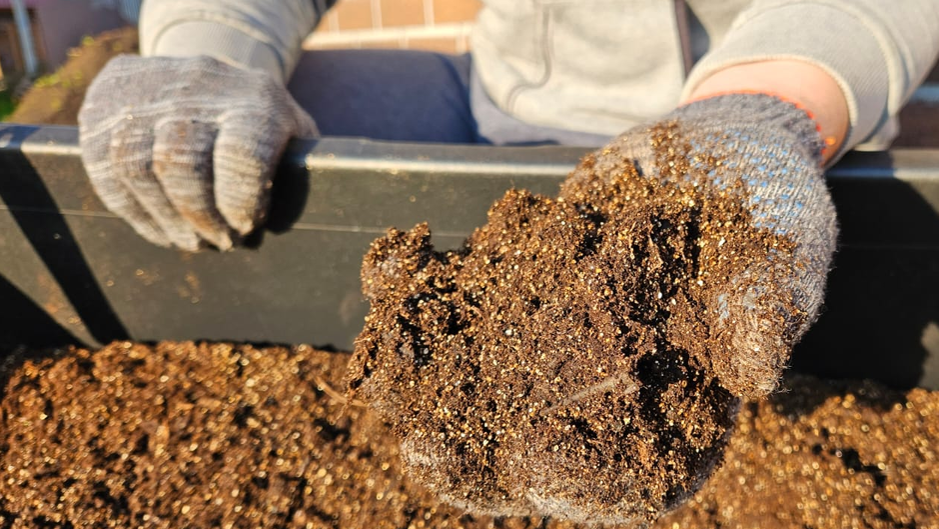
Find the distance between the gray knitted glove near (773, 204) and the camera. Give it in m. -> roughly 0.268 m
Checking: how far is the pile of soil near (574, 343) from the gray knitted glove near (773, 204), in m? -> roughly 0.082 m
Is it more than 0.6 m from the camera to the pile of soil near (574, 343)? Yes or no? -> no
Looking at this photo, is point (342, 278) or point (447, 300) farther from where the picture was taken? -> point (342, 278)
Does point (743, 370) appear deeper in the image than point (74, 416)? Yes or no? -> no
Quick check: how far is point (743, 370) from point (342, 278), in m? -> roughly 0.228 m
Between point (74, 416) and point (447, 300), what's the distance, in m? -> roughly 0.237 m
